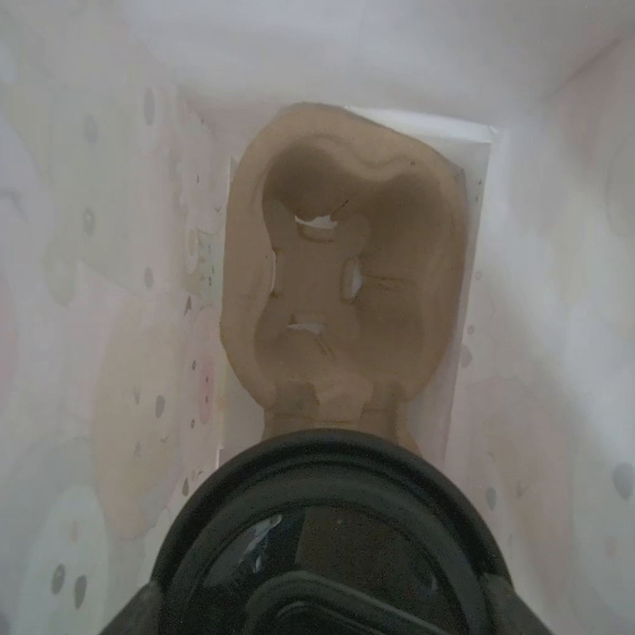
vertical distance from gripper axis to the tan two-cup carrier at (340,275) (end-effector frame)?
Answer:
up: 2.8 cm
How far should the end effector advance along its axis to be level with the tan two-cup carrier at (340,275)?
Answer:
16.0 cm
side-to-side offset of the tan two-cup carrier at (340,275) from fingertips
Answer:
right: 2.7 cm
